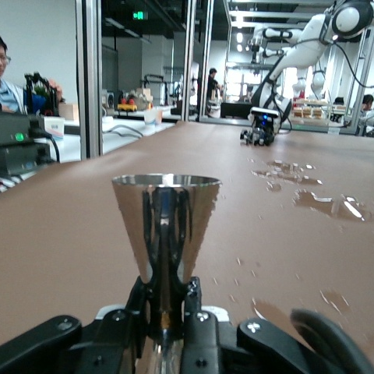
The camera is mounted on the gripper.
Query: Of the two, pixel 372,176 and the shiny cone-shaped metal cup near 166,218, which one is farther back?
Result: Pixel 372,176
Query: how far pixel 98,357 from pixel 298,230
Result: 395 millimeters
Query: Is pixel 135,131 nearer to the camera than pixel 231,196, or the other way round?
Result: Pixel 231,196
Query: depth of pixel 241,281
Result: 306 millimeters
